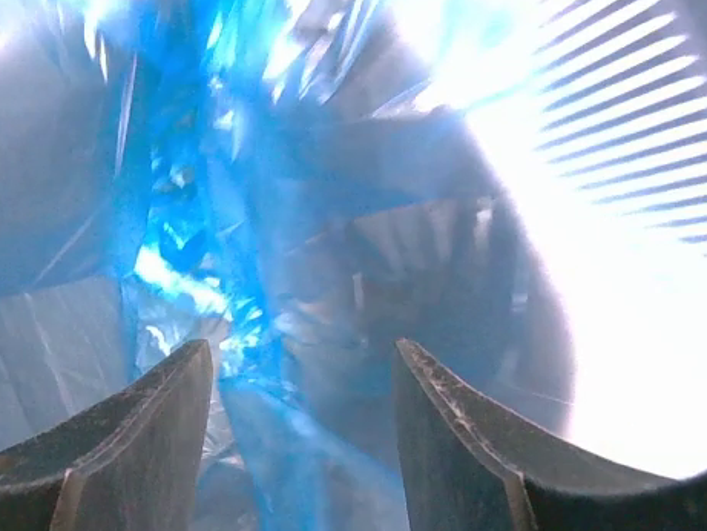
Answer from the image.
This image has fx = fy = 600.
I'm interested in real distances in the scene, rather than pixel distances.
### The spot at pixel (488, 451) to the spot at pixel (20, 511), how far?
Just about 5.8 centimeters.

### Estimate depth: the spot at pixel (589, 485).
It's about 6.8 centimeters away.

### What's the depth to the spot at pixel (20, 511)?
It's 4.9 centimeters away.

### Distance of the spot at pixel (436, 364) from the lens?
About 12.7 centimeters.

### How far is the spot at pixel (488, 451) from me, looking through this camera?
About 8.3 centimeters.

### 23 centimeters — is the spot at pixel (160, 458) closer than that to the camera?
Yes.

